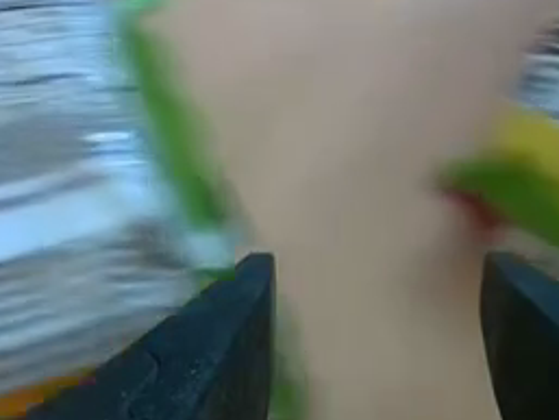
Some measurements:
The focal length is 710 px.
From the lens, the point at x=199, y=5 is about 182 millimetres away.
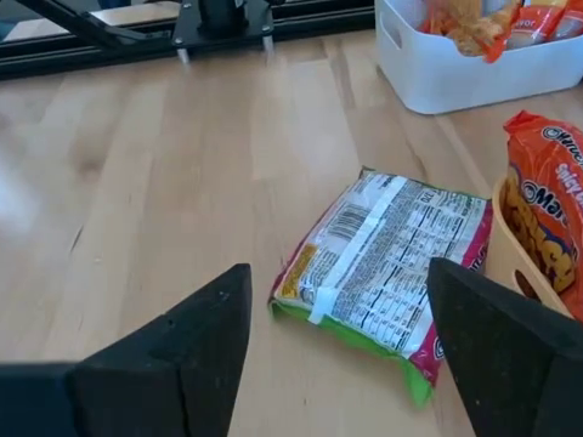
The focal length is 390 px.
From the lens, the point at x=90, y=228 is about 326 millimetres away.
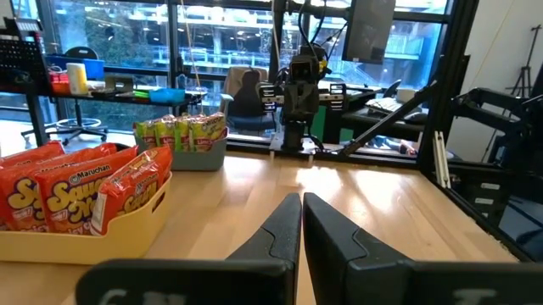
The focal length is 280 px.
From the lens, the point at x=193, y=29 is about 3235 millimetres away.
